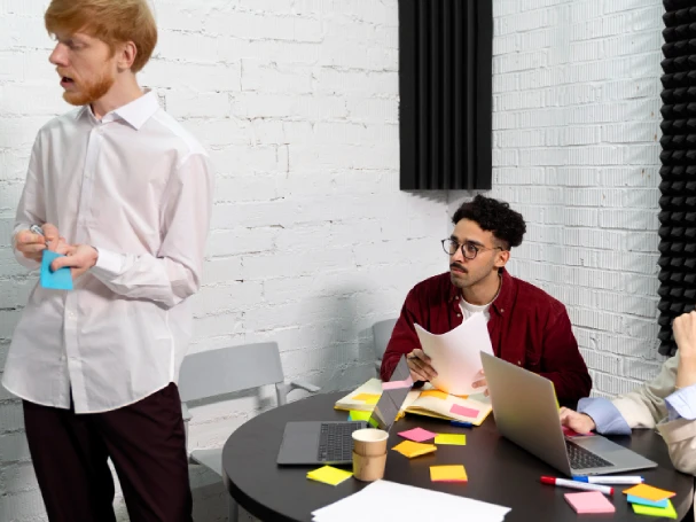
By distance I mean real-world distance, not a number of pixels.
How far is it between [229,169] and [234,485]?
1676 mm

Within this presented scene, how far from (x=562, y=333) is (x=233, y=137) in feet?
4.68

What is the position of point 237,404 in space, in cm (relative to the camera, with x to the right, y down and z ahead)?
(-43, 57, 326)

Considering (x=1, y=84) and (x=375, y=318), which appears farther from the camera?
(x=375, y=318)

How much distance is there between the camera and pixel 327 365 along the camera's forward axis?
3.51 meters

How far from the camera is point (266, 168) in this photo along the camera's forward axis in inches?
126

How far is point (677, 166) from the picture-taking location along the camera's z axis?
287cm

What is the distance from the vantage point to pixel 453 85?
141 inches

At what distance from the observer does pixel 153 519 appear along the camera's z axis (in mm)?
1999

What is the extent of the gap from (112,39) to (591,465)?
1416 millimetres

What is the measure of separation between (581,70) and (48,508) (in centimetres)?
243

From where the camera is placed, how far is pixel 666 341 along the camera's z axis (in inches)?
116

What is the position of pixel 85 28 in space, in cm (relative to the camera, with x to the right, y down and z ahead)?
(-59, -53, 187)

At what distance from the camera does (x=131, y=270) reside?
1.86 metres

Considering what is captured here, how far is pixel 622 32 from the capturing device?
304 centimetres

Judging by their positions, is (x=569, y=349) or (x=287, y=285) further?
(x=287, y=285)

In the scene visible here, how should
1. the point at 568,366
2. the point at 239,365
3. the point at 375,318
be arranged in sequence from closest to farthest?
the point at 568,366, the point at 239,365, the point at 375,318

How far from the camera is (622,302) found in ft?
10.4

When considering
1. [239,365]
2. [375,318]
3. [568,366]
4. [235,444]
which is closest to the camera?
[235,444]

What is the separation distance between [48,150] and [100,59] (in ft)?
0.93

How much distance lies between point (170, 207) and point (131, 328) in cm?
30

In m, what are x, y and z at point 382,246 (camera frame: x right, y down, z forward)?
(0.15, -0.07, 3.61)

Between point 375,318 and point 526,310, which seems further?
point 375,318
